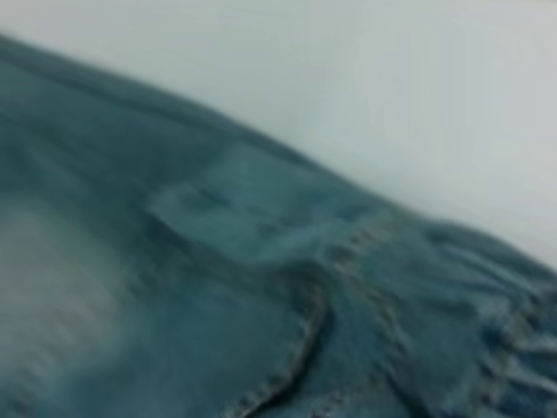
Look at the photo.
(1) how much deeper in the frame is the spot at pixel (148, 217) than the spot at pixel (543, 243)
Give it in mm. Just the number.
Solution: 66
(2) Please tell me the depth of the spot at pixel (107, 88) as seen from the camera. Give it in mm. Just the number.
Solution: 458
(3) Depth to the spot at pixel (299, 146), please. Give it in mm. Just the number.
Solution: 393
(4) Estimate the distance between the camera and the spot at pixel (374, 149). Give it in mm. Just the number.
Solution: 378
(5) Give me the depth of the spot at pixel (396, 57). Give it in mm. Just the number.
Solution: 399
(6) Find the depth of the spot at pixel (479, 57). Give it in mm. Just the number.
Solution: 382
